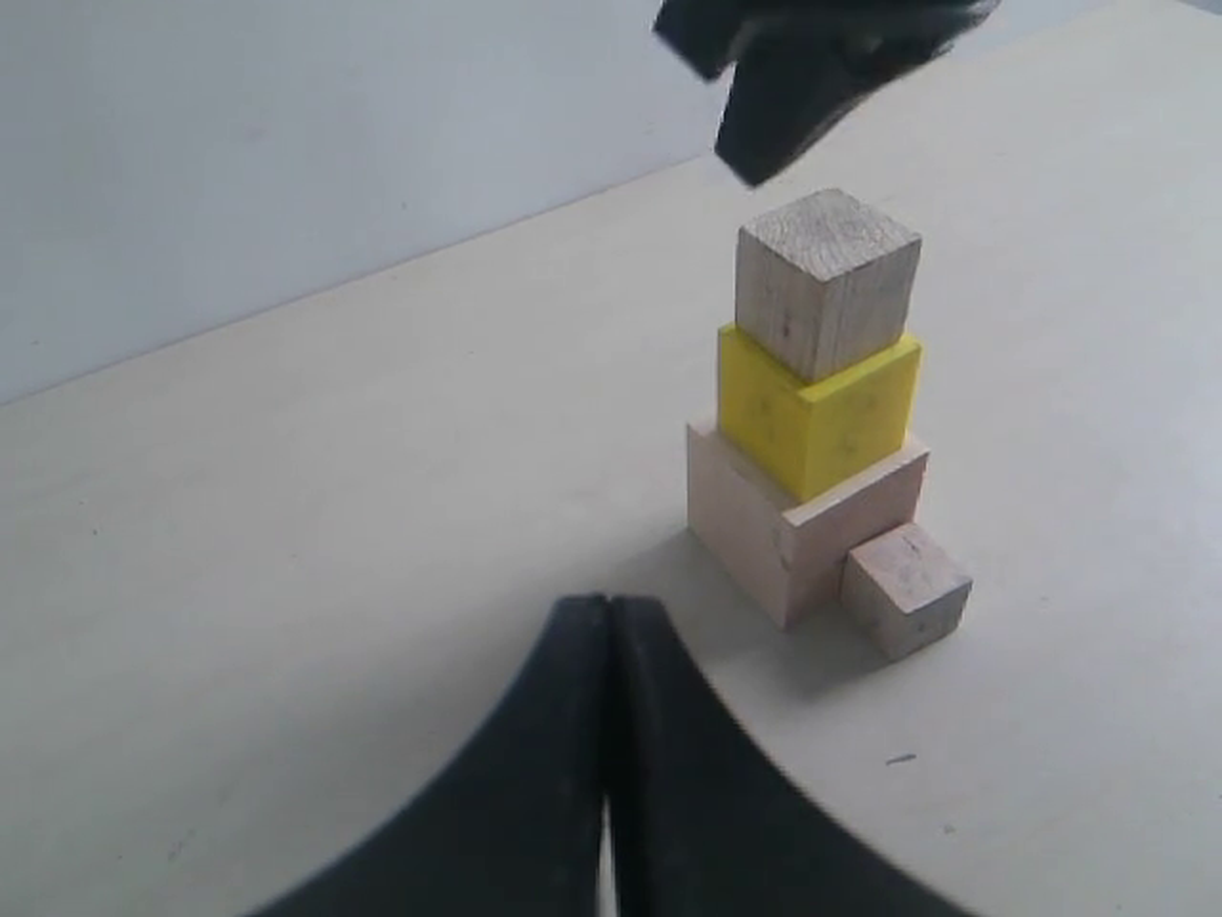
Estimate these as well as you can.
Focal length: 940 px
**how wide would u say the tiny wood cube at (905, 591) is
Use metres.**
Approx. 0.051 metres.

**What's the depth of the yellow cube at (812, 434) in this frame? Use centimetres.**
Approx. 37.3 centimetres.

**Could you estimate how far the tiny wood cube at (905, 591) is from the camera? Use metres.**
Approx. 0.419 metres.

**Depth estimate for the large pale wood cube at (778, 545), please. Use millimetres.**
Approx. 417 millimetres.

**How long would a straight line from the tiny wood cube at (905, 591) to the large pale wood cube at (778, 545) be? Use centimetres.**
Approx. 6.0 centimetres.

